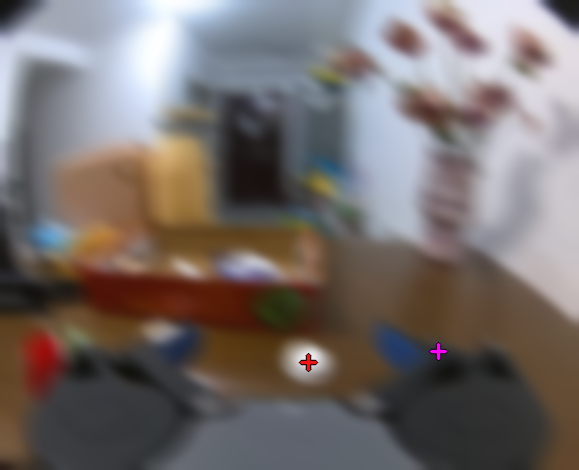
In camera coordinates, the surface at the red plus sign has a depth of 244 mm.
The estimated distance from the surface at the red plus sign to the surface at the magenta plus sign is 181 mm.
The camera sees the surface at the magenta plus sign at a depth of 78 mm.
